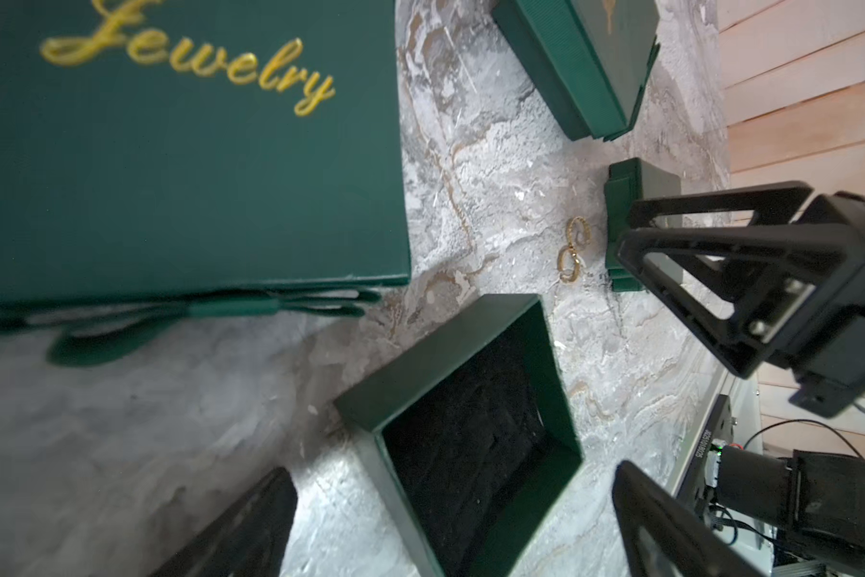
Could you tell me the side and height adjustment to line the gripper up with the large green Jewelry box near <203, 179>? Use a full sentence.
Answer:
To face the large green Jewelry box near <203, 179> head-on, the hand should translate 46 millimeters left and 79 millimeters up.
Exercise: find the lateral displacement from the fingertips to the small green box near <434, 423>. Use a full sentence.
Answer:
For the fingers to line up with the small green box near <434, 423>, the hand should shift 7 millimeters left.
Depth to the small green box near <434, 423>, please. Use a full sentence.
Answer:
The small green box near <434, 423> sits 120 millimeters from the camera.
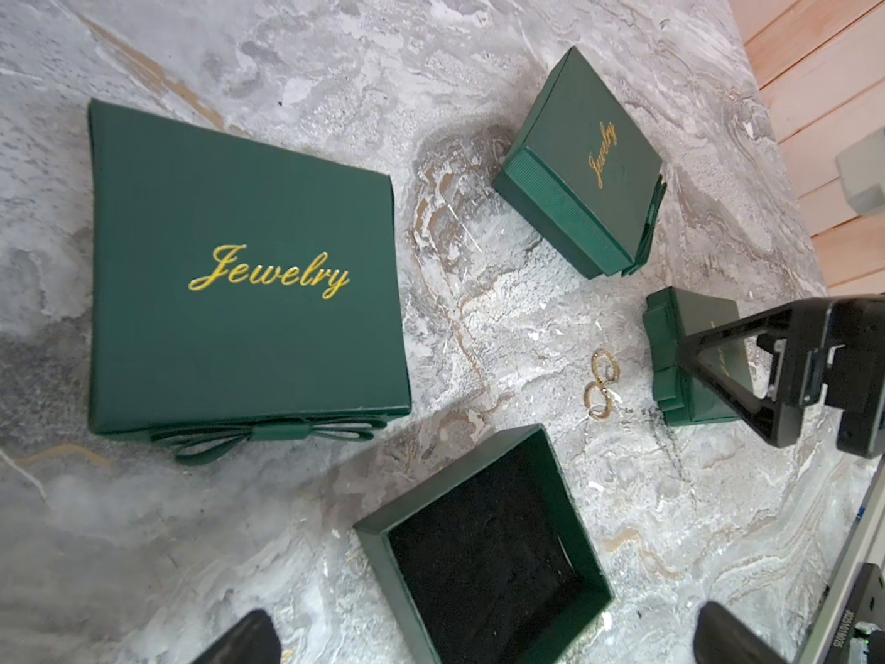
Could you tell me the side and height adjustment to line the gripper up with the smaller green box near <682, 312>? Use a full sentence.
Answer:
To face the smaller green box near <682, 312> head-on, the hand should translate 126 millimeters right and 5 millimeters up.
Exercise: find the lateral displacement from the fingertips to the dark green box near <251, 333>. Use a full sentence.
Answer:
For the fingers to line up with the dark green box near <251, 333>, the hand should shift 67 millimeters left.
Depth to the smaller green box near <682, 312>, please. Use a full sentence.
Answer:
The smaller green box near <682, 312> sits 269 millimeters from the camera.
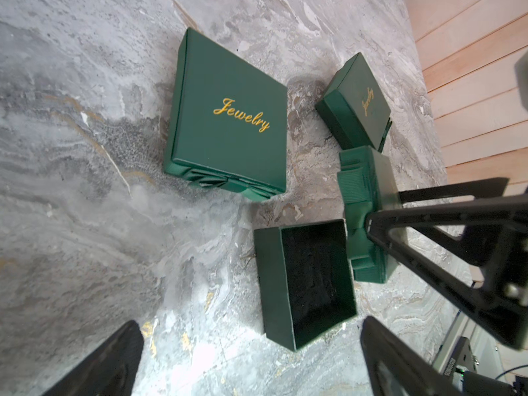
Could you tell me the side and height adjustment to line the gripper up with the small green box near <352, 108>? Use a full sentence.
Answer:
To face the small green box near <352, 108> head-on, the hand should translate 108 millimeters right and 66 millimeters up.
Depth to the small green box near <352, 108>, please. Use a full sentence.
Answer:
The small green box near <352, 108> sits 235 millimeters from the camera.
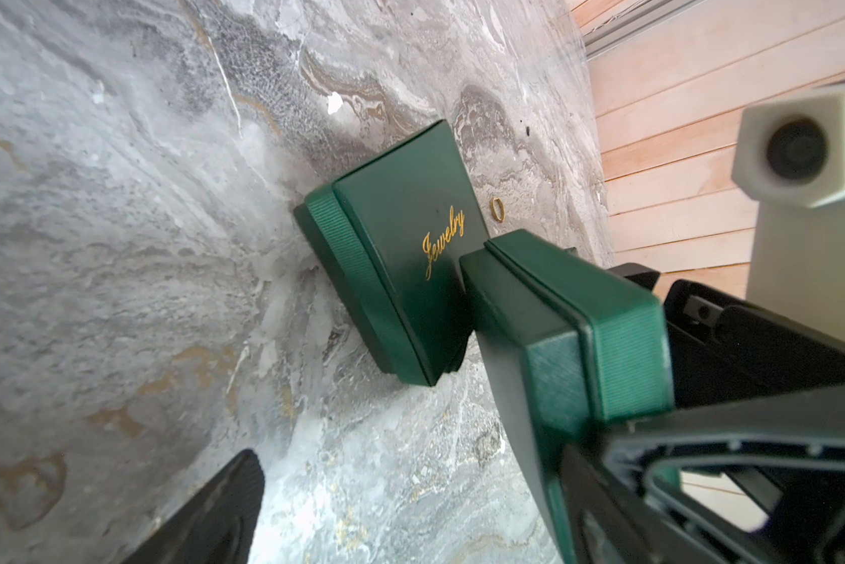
Could you tell me the side and height adjustment to line the gripper up with the green box near <390, 225>? Use a full sentence.
Answer:
To face the green box near <390, 225> head-on, the hand should translate 7 millimeters left and 45 millimeters up.
Depth to the green box near <390, 225>, please. Tell me briefly.
Answer:
The green box near <390, 225> sits 126 millimeters from the camera.
